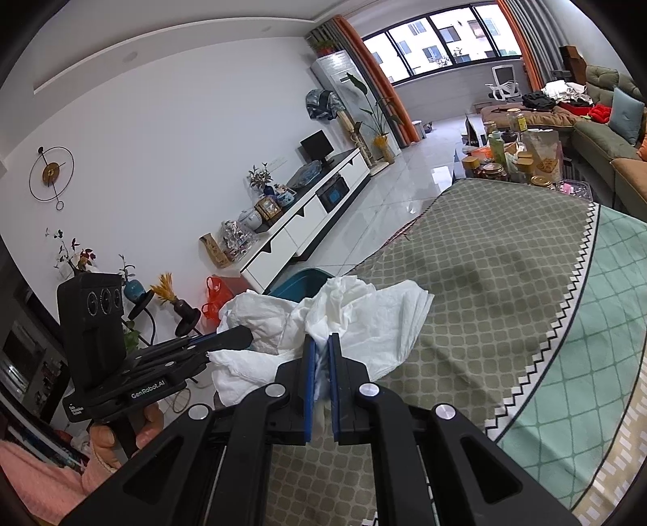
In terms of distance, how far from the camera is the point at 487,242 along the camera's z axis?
20.1 cm

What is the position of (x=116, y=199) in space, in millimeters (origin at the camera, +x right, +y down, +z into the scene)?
(-1357, -528, 1179)

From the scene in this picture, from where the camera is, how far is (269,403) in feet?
0.236

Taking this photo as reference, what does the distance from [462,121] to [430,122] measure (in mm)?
692

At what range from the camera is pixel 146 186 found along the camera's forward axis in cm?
134.0

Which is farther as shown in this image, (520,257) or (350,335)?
(520,257)

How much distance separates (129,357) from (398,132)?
12.110ft

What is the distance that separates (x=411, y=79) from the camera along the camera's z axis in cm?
309.8

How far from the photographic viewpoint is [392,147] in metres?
2.845

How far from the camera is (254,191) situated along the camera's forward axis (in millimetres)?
2009

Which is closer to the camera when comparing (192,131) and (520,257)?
(520,257)

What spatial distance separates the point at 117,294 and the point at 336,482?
0.249 meters

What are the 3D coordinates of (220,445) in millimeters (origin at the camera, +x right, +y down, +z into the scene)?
(-31, 53, 61)

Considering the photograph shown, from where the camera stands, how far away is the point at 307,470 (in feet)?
0.472

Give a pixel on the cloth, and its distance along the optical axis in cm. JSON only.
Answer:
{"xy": [485, 263], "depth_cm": 18.5}

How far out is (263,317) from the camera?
0.183 m

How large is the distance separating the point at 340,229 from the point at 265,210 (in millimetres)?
669
